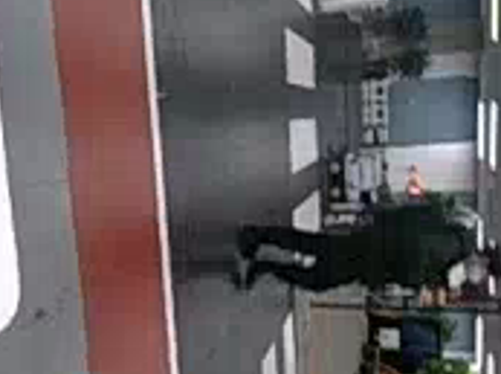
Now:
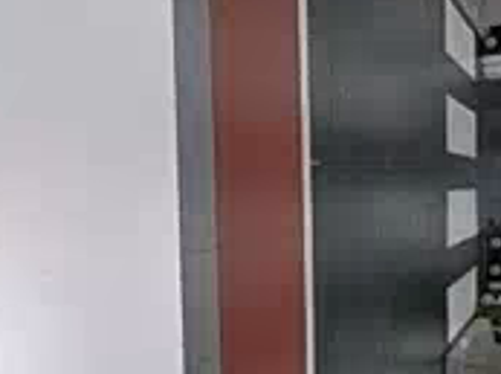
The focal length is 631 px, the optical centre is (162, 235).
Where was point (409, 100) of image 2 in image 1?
[249, 33]
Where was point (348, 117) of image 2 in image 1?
[192, 50]
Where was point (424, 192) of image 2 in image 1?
[268, 122]
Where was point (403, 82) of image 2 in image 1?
[244, 16]
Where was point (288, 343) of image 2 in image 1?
[146, 270]
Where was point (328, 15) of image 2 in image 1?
out of view
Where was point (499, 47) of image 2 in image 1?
out of view
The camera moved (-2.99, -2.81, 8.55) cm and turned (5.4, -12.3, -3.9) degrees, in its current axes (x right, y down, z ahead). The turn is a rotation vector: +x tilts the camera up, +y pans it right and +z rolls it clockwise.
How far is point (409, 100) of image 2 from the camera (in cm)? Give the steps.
Same point in image 1: (249, 33)
Lens distortion: small
Corrected for the turn = (249, 33) rotated by (-5.4, 12.3, 3.9) degrees = (402, 99)
Parallax in x = 402 - 409 = -7 px, too small to triangulate
Depth by eye ≈ 477.3 cm
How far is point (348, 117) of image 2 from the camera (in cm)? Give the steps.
Same point in image 1: (192, 50)
Lens distortion: small
Corrected for the turn = (192, 50) rotated by (-5.4, 12.3, 3.9) degrees = (340, 115)
Parallax in x = 340 - 348 = -8 px, too small to triangulate
Depth by eye ≈ 360.5 cm
